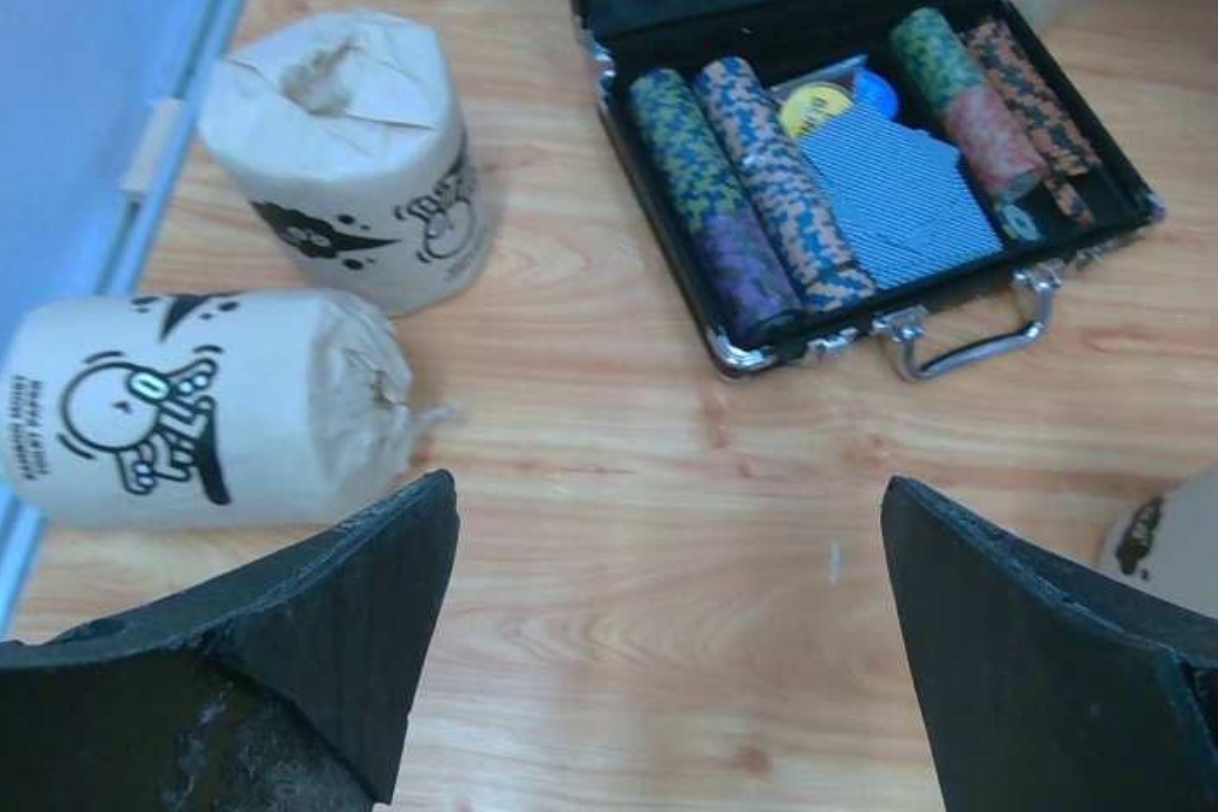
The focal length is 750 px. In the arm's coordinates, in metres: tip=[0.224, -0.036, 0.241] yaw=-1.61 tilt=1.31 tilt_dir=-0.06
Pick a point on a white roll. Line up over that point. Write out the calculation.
White roll: at (331, 123)
Spot straight below the gripper: (635, 633)
Gap right in the picture: about -0.140 m
Gap up in the picture: about 0.194 m
Picture right, in the arm's axes = (cos(yaw), sin(yaw)) = (cos(-1.61), sin(-1.61)) = (-0.039, -0.999)
Picture up, in the arm's axes = (-sin(yaw), cos(yaw)) = (0.999, -0.039)
Move = gap right * picture right + gap up * picture up = -0.140 * (-0.039, -0.999) + 0.194 * (0.999, -0.039) = (0.199, 0.132) m
Goal = tip + move = (0.224, -0.036) + (0.199, 0.132) = (0.423, 0.096) m
Distance to move = sqrt(0.199^2 + 0.132^2) = 0.239 m
Lined up before moving (within 0.02 m)? 0.239 >= 0.02, so no
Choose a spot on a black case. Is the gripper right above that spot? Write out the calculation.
Black case: at (650, 26)
Spot straight below the gripper: (635, 633)
Gap right in the picture: about -0.003 m
Gap up in the picture: about 0.351 m
Picture right, in the arm's axes = (cos(yaw), sin(yaw)) = (cos(-1.61), sin(-1.61)) = (-0.039, -0.999)
Picture up, in the arm's axes = (-sin(yaw), cos(yaw)) = (0.999, -0.039)
Move = gap right * picture right + gap up * picture up = -0.003 * (-0.039, -0.999) + 0.351 * (0.999, -0.039) = (0.351, -0.011) m
Goal = tip + move = (0.224, -0.036) + (0.351, -0.011) = (0.575, -0.047) m
Distance to move = sqrt(0.351^2 + (-0.011)^2) = 0.351 m
Lined up (within 0.02 m)? 0.351 >= 0.02, so no
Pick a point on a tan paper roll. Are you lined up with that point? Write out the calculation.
Tan paper roll: at (198, 411)
Spot straight below the gripper: (635, 633)
Gap right in the picture: about -0.173 m
Gap up in the picture: about 0.066 m
Picture right, in the arm's axes = (cos(yaw), sin(yaw)) = (cos(-1.61), sin(-1.61)) = (-0.039, -0.999)
Picture up, in the arm's axes = (-sin(yaw), cos(yaw)) = (0.999, -0.039)
Move = gap right * picture right + gap up * picture up = -0.173 * (-0.039, -0.999) + 0.066 * (0.999, -0.039) = (0.073, 0.170) m
Goal = tip + move = (0.224, -0.036) + (0.073, 0.170) = (0.297, 0.134) m
Distance to move = sqrt(0.073^2 + 0.170^2) = 0.185 m
Lined up (within 0.02 m)? 0.185 >= 0.02, so no
